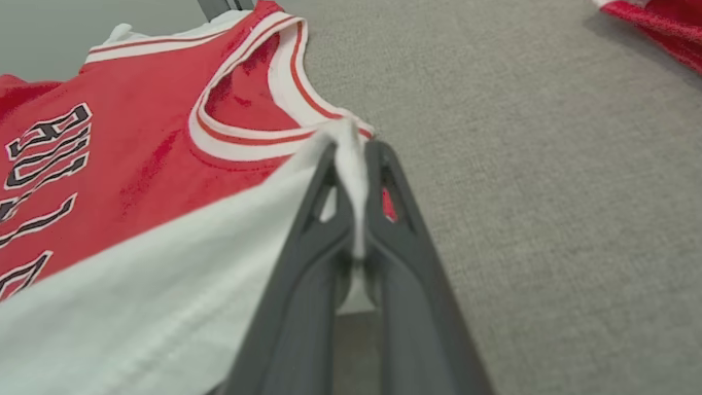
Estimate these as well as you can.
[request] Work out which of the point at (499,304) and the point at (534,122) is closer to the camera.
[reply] point at (499,304)
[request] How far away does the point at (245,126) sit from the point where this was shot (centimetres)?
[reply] 25.1
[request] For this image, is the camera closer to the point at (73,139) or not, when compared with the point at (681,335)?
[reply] No
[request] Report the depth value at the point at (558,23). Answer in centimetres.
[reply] 25.3
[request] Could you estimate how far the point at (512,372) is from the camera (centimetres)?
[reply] 14.9
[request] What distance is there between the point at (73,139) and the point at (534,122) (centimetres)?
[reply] 25.5
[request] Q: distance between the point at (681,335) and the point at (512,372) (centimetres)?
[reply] 4.8
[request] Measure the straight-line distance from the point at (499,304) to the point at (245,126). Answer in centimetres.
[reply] 15.1
